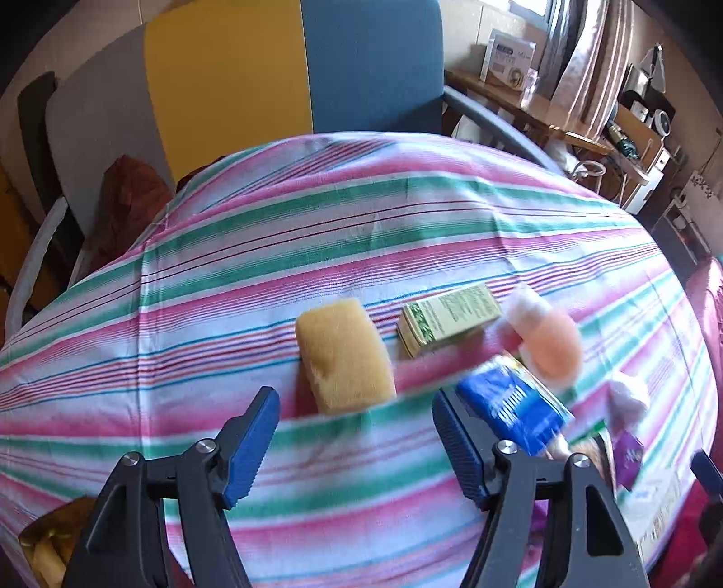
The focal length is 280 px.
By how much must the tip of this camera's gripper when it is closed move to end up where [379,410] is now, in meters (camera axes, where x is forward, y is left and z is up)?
(0.046, -0.016, -0.028)

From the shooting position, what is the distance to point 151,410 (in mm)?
164

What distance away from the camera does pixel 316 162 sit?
234mm

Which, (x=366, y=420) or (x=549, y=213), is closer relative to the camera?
(x=366, y=420)

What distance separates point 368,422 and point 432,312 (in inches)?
3.28

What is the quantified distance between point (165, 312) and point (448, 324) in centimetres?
22.6

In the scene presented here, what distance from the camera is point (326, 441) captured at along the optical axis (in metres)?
0.165

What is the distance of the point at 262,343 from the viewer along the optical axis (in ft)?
0.636

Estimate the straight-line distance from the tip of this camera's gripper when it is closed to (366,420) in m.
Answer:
0.055

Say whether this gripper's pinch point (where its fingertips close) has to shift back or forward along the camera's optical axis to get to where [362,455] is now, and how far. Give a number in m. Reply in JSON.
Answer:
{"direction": "forward", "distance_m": 0.031}

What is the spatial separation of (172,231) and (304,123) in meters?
0.516

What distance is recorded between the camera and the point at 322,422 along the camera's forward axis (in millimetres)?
171

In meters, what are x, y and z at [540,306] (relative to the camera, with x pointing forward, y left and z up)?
(0.182, -0.144, 0.007)

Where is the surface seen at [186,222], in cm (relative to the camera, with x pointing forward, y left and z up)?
(21.3, 15.7, 8.7)

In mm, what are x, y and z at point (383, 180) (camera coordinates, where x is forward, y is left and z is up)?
(220, -24, 117)

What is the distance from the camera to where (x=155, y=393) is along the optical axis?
0.559 ft

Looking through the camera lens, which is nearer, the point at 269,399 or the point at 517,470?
the point at 517,470

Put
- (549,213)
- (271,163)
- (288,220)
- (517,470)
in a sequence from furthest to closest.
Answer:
(549,213) > (271,163) > (288,220) > (517,470)

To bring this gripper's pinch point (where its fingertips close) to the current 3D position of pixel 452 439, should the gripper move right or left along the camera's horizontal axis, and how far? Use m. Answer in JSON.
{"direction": "right", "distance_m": 0.036}

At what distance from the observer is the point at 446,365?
7.62 inches

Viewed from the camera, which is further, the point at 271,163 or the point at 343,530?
the point at 271,163

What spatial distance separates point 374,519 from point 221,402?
0.422 ft

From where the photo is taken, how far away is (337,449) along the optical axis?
0.535 feet

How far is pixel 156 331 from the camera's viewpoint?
192 millimetres

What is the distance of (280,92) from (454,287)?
0.605 meters

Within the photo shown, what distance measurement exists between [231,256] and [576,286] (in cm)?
35.2

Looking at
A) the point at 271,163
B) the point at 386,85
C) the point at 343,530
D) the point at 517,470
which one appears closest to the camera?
the point at 517,470
